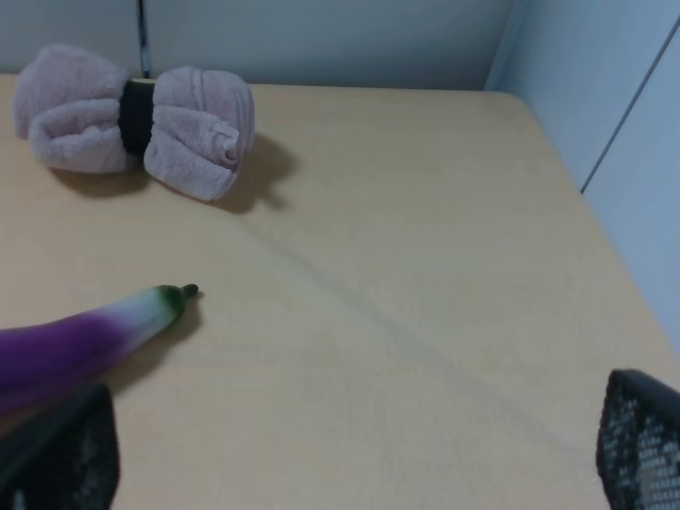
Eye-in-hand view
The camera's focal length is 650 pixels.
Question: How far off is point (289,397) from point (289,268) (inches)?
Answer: Around 4.5 in, point to point.

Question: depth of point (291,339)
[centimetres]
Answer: I'd estimate 46.0 cm.

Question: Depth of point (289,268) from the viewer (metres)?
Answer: 0.506 m or so.

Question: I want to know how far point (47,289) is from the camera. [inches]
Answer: Around 18.1 in.

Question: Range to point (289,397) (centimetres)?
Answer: 42.9 cm or so.

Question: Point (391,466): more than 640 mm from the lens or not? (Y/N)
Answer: N

